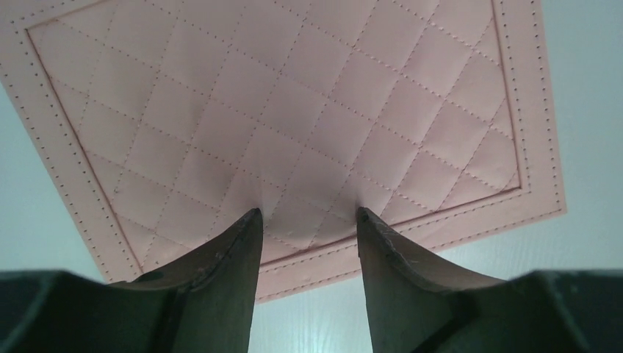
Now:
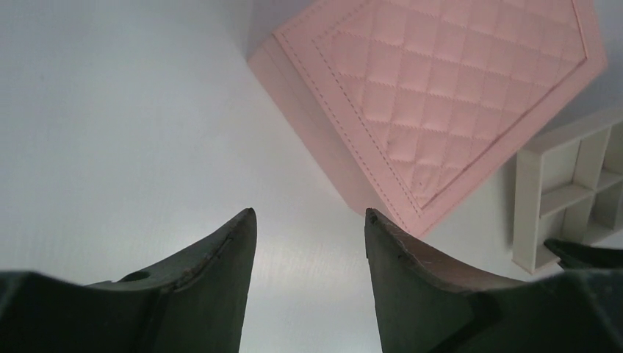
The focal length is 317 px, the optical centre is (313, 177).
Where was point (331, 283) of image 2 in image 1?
hidden
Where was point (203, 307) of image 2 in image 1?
on the gripper
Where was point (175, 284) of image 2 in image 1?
on the gripper
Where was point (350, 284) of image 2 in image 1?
hidden
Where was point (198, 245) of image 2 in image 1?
on the gripper
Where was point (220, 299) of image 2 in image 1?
on the gripper
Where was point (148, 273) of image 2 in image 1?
on the gripper
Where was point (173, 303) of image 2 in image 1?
on the gripper
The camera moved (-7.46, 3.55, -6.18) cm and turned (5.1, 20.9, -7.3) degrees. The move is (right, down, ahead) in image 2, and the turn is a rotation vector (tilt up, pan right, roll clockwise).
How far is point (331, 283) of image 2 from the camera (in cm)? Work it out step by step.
Match in image 1: hidden, so can't triangulate
Depth ≈ 33.6 cm
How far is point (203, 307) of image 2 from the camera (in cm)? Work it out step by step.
Match in image 1: it moves with the camera, so can't triangulate
Depth ≈ 7.6 cm
